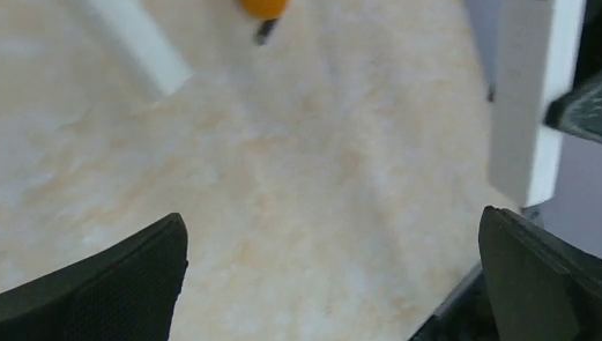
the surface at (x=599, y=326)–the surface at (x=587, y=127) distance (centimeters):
20
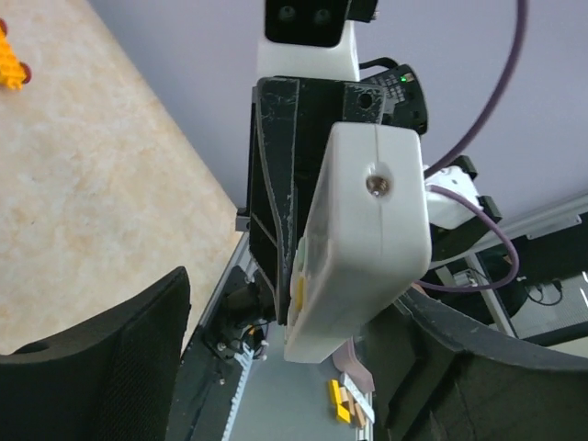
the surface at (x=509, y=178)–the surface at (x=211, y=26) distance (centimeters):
68
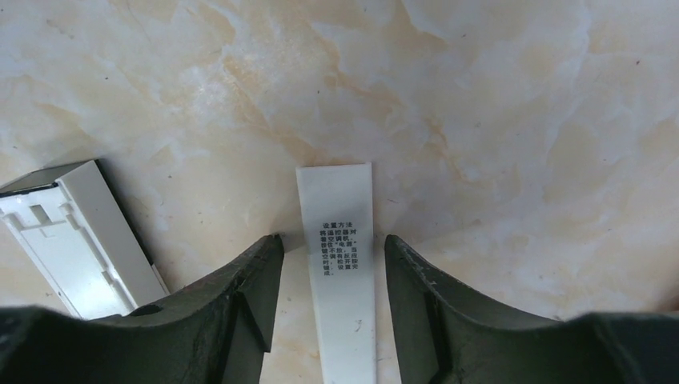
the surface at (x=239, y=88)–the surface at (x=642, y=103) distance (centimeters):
15
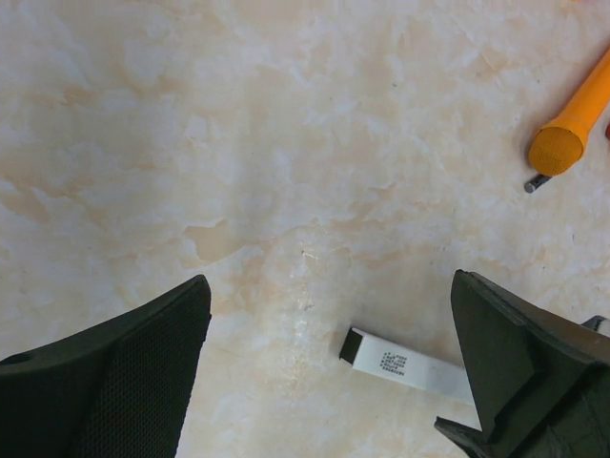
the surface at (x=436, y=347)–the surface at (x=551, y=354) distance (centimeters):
32
